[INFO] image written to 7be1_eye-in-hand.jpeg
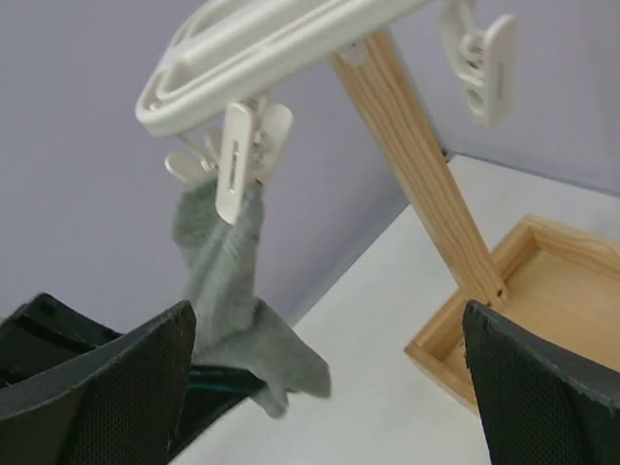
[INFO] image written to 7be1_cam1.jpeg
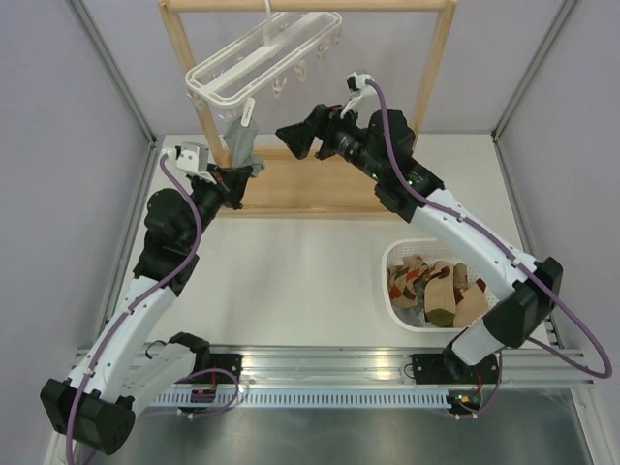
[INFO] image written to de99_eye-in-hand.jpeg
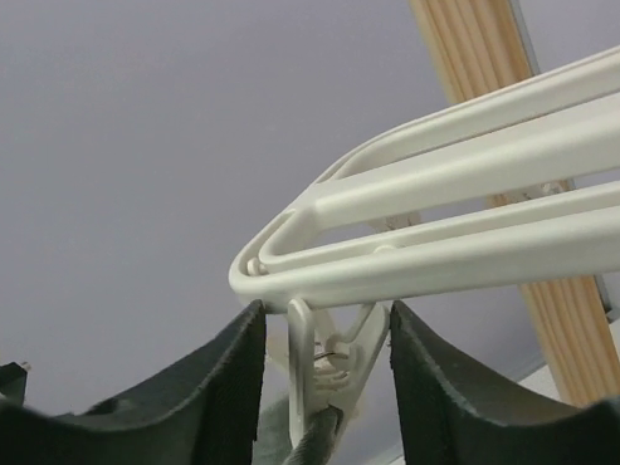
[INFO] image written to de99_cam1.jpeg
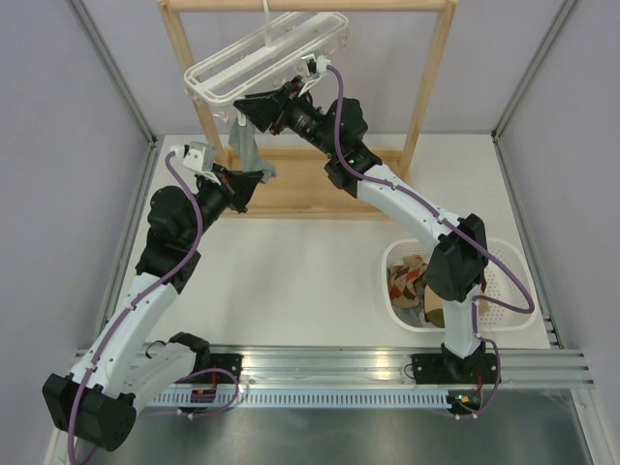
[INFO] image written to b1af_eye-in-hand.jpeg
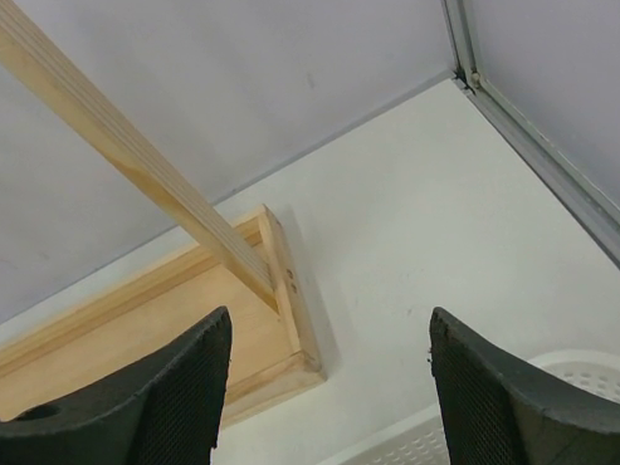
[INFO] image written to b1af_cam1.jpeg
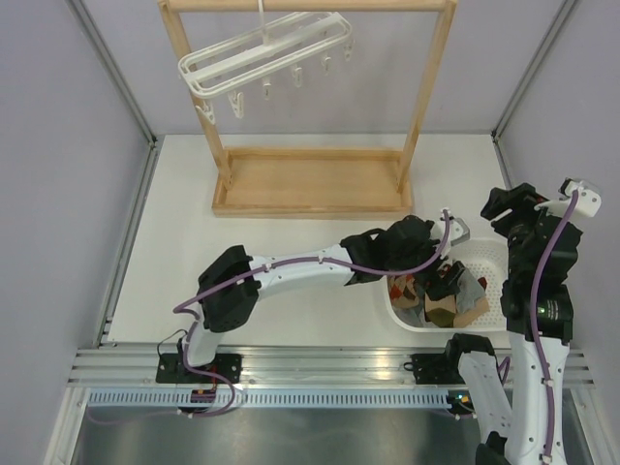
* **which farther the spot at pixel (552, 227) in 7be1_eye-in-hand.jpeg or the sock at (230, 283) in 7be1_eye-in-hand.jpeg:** the spot at pixel (552, 227) in 7be1_eye-in-hand.jpeg
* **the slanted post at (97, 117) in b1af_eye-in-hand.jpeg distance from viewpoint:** 35.7 cm
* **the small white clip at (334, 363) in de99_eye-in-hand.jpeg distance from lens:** 14.3 cm
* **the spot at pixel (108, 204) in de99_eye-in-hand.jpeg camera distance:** 57.3 cm
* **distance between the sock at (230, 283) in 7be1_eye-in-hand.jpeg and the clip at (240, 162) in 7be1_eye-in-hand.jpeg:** 5.5 cm
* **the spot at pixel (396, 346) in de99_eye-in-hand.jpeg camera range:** 10.6 cm
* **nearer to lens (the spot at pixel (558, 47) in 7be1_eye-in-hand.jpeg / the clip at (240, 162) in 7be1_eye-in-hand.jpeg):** the clip at (240, 162) in 7be1_eye-in-hand.jpeg
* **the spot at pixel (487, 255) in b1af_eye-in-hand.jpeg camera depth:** 51.6 cm
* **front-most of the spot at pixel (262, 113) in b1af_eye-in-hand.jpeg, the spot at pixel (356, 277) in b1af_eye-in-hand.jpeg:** the spot at pixel (356, 277) in b1af_eye-in-hand.jpeg
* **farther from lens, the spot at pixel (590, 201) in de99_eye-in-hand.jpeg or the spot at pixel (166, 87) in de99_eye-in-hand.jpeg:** the spot at pixel (166, 87) in de99_eye-in-hand.jpeg
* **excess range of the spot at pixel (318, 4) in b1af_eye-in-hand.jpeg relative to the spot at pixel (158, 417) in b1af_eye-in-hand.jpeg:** 53.4 cm
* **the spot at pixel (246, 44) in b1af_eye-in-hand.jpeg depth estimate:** 63.2 cm
